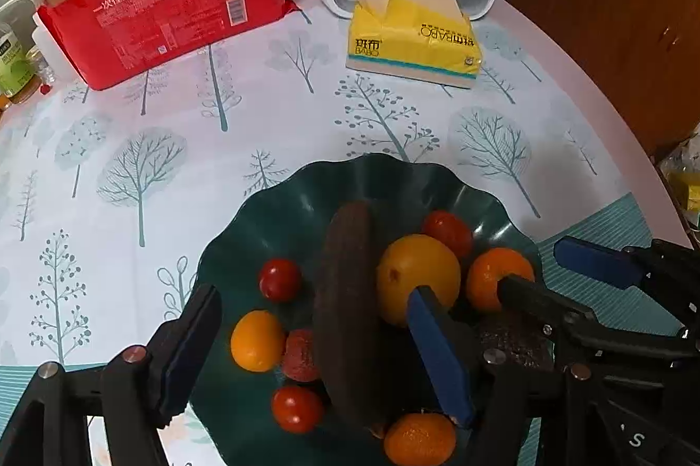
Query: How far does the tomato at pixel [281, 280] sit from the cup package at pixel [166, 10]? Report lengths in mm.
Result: approx 311 mm
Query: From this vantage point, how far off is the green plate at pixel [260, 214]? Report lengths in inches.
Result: 8.4 in.
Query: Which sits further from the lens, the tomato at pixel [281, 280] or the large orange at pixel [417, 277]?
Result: I think the tomato.
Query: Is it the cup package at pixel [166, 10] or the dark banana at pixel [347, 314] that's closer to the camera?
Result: Should be the dark banana.
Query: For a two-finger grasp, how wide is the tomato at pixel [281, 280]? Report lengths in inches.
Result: roughly 1.0 in
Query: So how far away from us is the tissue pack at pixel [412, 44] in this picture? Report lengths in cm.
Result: Depth: 26.9 cm.
